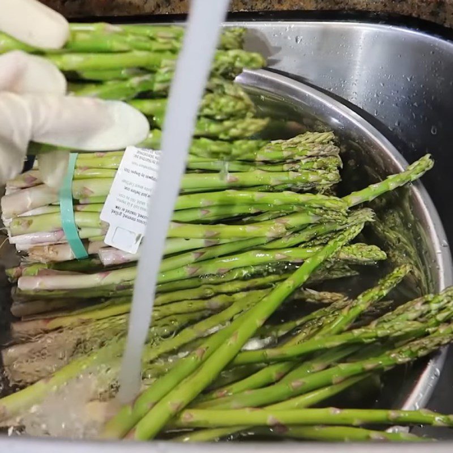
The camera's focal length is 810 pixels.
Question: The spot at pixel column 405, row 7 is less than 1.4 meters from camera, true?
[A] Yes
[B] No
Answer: [A]

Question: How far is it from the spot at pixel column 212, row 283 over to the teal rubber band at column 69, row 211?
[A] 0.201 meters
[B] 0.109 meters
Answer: [B]

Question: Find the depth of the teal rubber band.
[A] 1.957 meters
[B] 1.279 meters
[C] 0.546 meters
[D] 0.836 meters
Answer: [C]

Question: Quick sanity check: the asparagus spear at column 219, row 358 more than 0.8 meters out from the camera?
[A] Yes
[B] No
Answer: [B]

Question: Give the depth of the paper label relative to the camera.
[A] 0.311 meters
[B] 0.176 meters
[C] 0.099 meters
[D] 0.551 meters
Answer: [D]

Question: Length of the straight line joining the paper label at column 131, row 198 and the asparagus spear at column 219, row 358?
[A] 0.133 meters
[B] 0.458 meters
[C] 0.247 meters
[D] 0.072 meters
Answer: [A]

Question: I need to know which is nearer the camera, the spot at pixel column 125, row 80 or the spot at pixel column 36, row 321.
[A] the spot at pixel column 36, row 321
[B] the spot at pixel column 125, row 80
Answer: [B]

